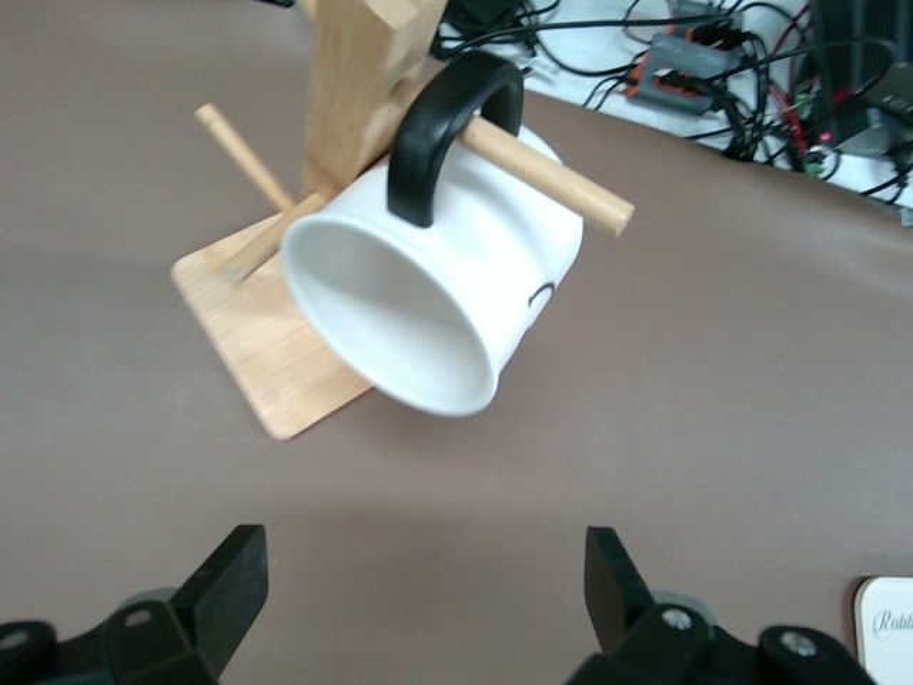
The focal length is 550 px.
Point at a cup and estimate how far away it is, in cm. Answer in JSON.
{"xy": [422, 307], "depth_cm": 22.2}
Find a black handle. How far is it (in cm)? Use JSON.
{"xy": [480, 79], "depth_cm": 16.1}
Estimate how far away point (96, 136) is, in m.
0.430
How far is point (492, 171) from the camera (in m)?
0.188
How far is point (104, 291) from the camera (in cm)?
41.2
